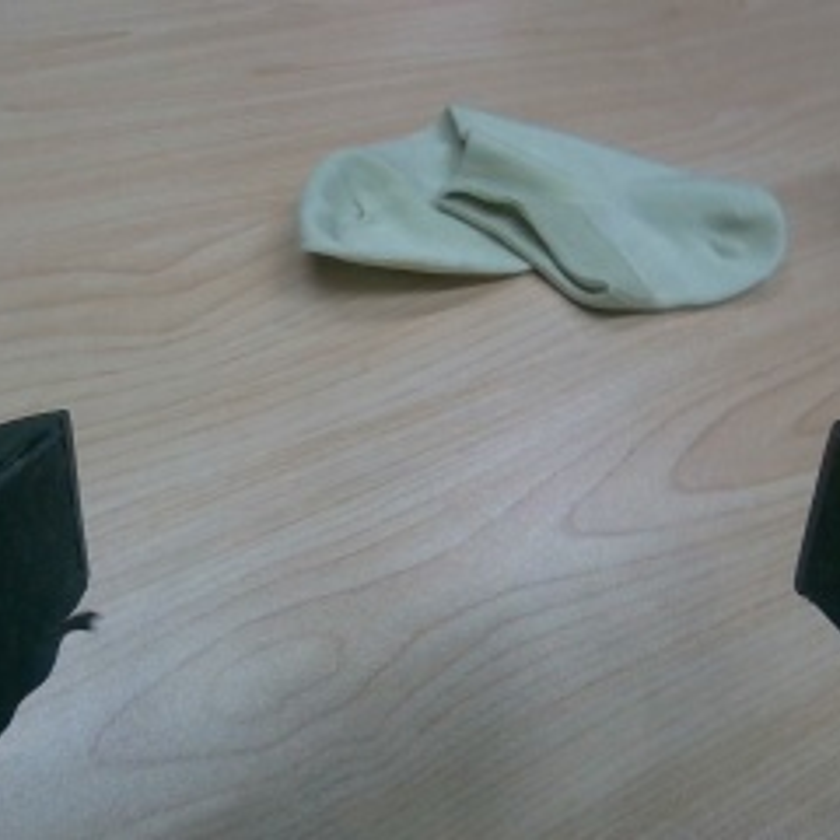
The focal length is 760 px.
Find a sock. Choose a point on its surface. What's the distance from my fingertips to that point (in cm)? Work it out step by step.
Where the fingertips would meet: at (440, 464), depth ≈ 11.2 cm
Sock: at (645, 236), depth ≈ 21.8 cm
Ahead = object depth - fingertip depth = 21.8 - 11.2 = 10.6 cm
Right of the fingertips ≈ 7.0 cm
Down from the fingertips ≈ -5.9 cm
Straight-line distance = √(ahead² + right² + down²) = √(10.6² + 7.0² + (-5.9)²) = 14.0 cm
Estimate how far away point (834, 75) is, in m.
0.322
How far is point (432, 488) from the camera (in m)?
0.160
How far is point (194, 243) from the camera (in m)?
0.216
